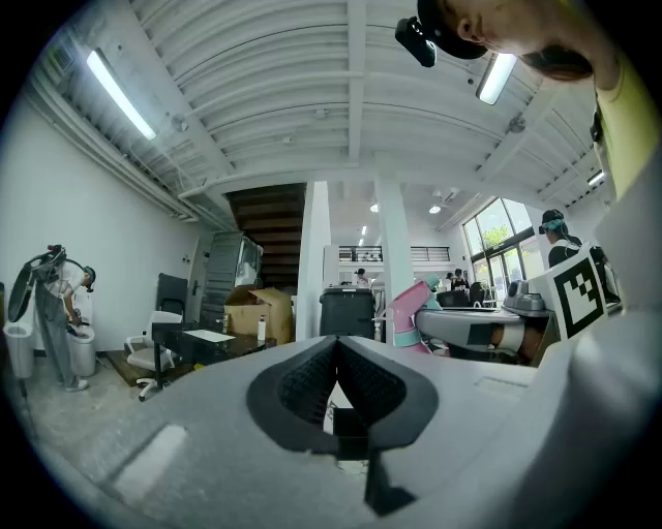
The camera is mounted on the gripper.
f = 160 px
> Depth estimate for pixel 442,135, please. In m, please.
1.23 meters
> Depth estimate for pixel 276,213, please. In m, please.
2.35 meters
> Depth estimate for pixel 205,226, please. In m, please.
3.02 meters
> Depth estimate for pixel 456,147, please. In m, please.
1.31 meters
> Depth estimate for pixel 477,241, please. In m, please.
5.53 meters
> Depth estimate for pixel 341,190, please. In m, please.
5.42 meters
> Where along the depth axis is pixel 296,216, counting from the camera in m?
2.43 meters
> distance from pixel 296,216 to pixel 477,241 in m?
7.78 meters
